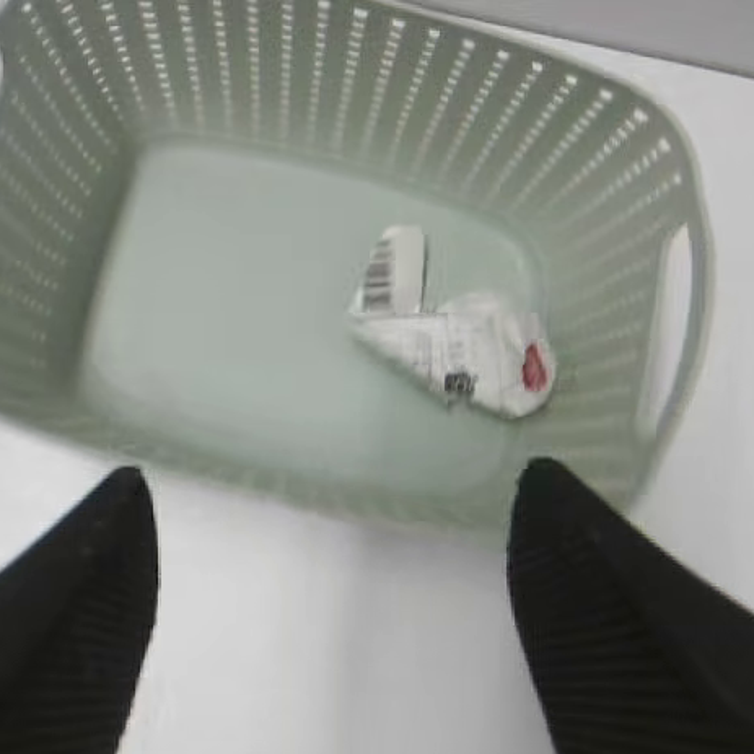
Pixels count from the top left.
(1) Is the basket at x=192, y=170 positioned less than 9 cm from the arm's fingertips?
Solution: No.
